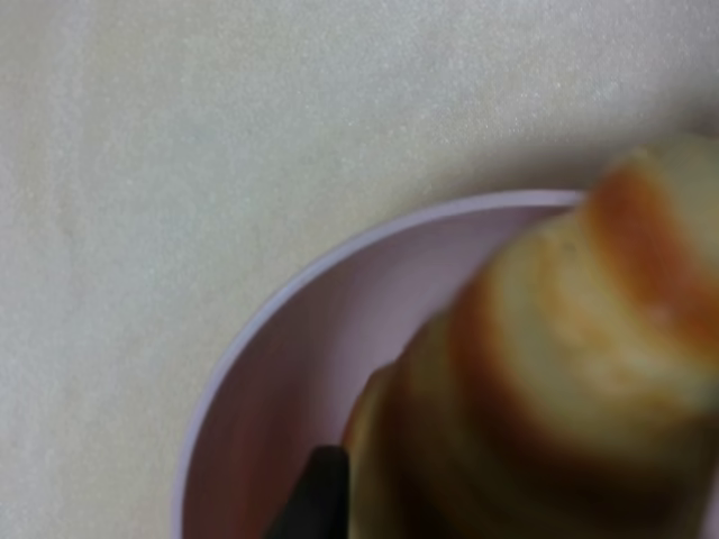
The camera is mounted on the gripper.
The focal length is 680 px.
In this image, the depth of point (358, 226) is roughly 196 millimeters.
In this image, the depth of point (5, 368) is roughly 219 millimeters.
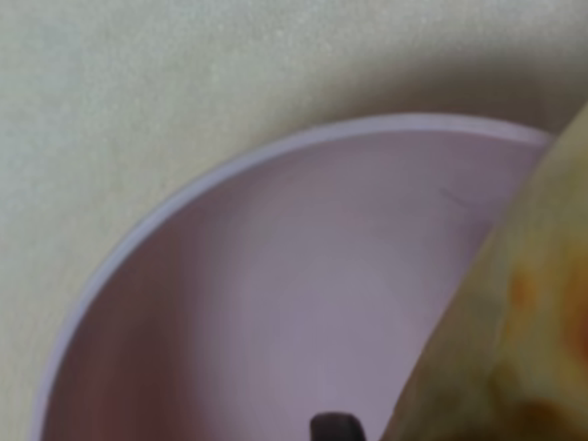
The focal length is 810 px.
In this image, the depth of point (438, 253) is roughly 198 millimeters.
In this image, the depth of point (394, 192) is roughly 189 millimeters.
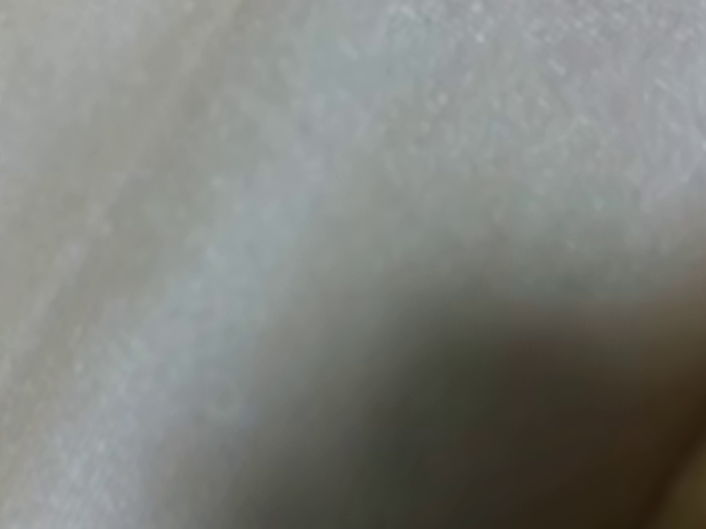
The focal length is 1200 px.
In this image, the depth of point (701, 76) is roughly 111 millimeters.
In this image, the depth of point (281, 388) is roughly 120 millimeters.
